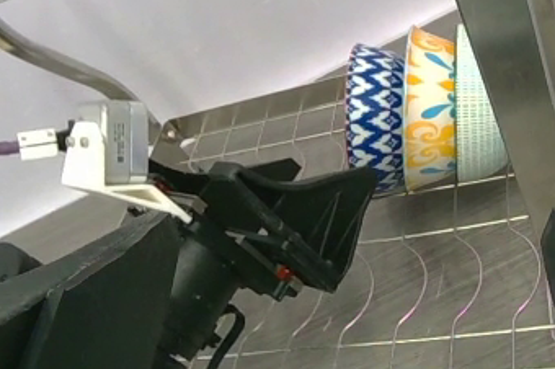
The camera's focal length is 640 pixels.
How far should the jaws open to grab the cream floral bowl located at column 431, row 54 in centimetres? Digits only.
3.2
Work out how long the cream floral bowl located at column 431, row 54 is. Report lengths in centimetres. Digits only.
10.2
